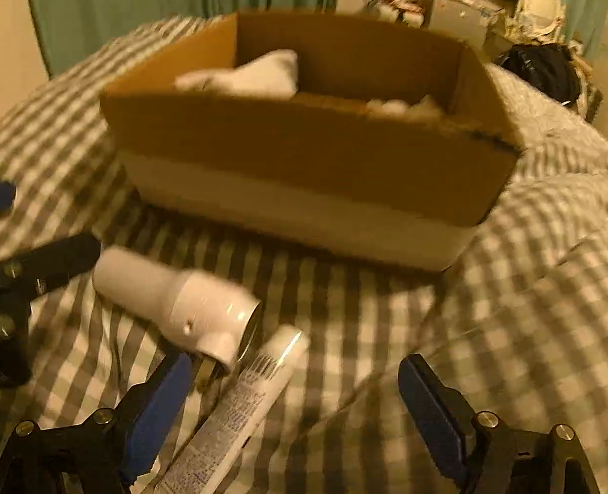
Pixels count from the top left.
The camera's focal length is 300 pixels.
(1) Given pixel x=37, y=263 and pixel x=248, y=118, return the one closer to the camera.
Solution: pixel x=37, y=263
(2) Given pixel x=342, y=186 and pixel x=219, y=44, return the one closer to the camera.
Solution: pixel x=342, y=186
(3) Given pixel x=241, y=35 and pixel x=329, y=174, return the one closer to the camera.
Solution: pixel x=329, y=174
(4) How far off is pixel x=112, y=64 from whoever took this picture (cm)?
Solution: 22.8
